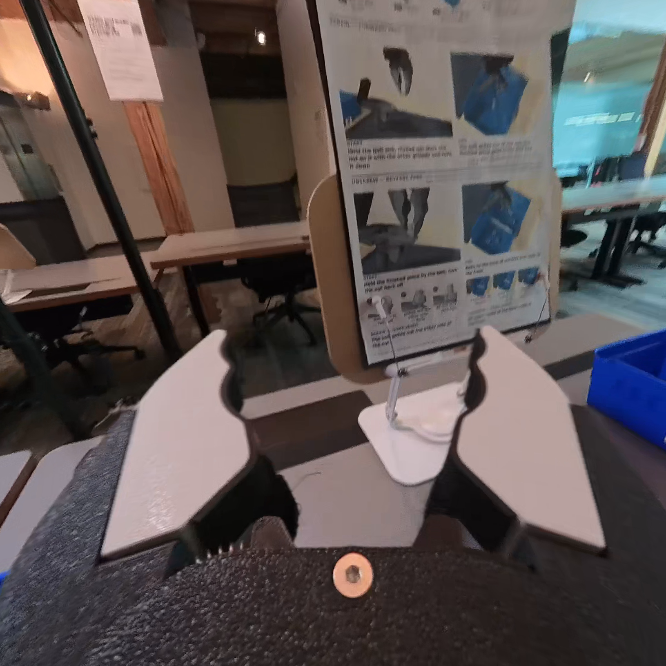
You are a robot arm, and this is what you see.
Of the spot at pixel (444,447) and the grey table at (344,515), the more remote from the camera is the spot at pixel (444,447).
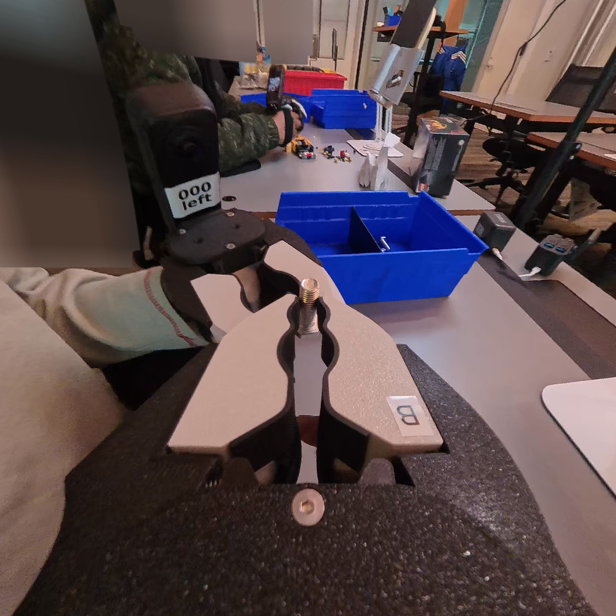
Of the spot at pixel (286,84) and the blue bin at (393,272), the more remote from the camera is the spot at pixel (286,84).
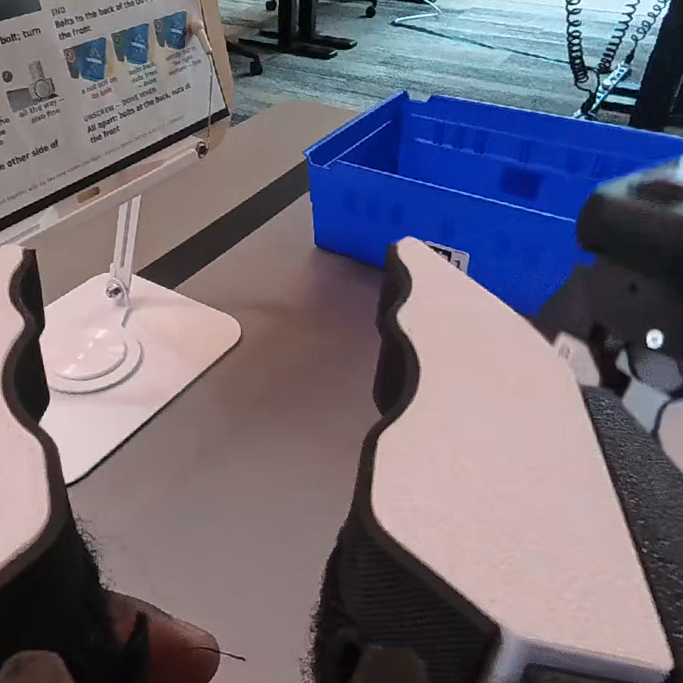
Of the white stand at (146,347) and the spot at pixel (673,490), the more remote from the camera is the white stand at (146,347).
